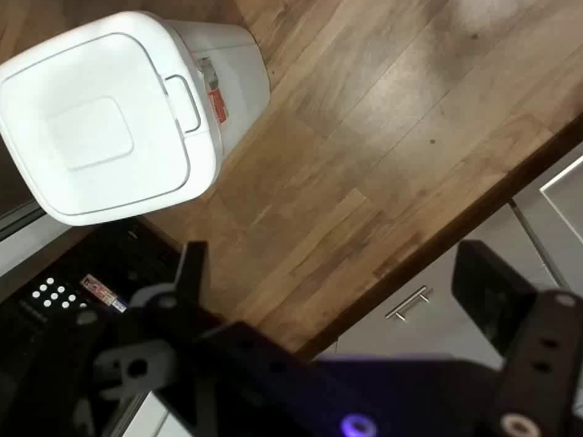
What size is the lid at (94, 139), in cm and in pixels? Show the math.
Actual size: about 26.9 cm
Opposite edges: (59, 49), (120, 205)
Size in the image = sqrt((120 - 59)^2 + (205 - 49)^2) = 168 px
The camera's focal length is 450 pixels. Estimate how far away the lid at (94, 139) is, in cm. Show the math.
Distance from the camera = focal length * actual size / size in the image = 450 * 26.9 / 168 = 72.1 cm
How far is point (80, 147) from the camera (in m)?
0.771
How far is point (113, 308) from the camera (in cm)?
125.0
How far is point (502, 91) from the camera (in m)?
1.097
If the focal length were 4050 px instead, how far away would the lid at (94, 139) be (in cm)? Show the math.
Distance from the camera = focal length * actual size / size in the image = 4050 * 26.9 / 168 = 648.5 cm
